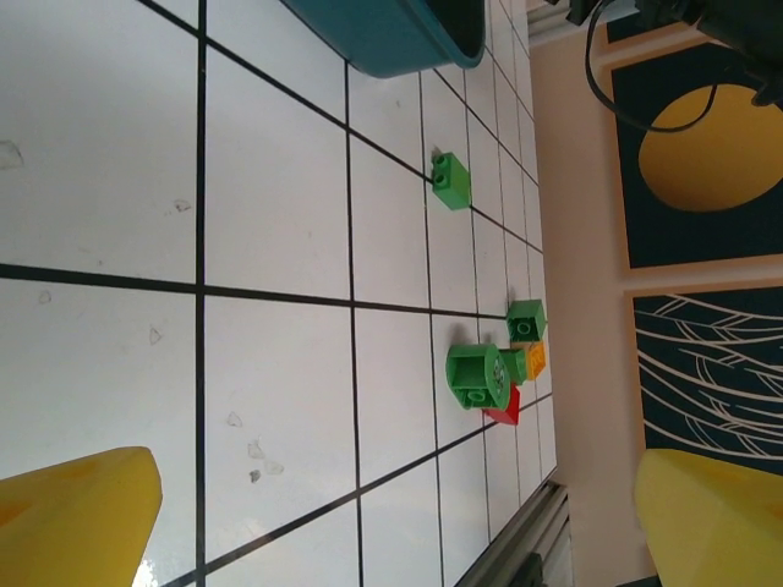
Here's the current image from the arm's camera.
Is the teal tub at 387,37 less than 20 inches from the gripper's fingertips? Yes
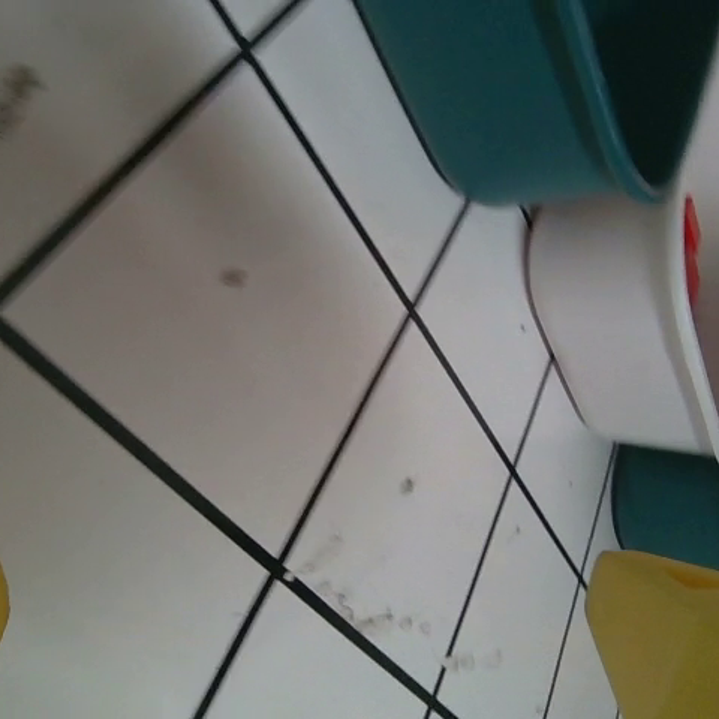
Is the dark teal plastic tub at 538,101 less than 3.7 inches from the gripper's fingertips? No
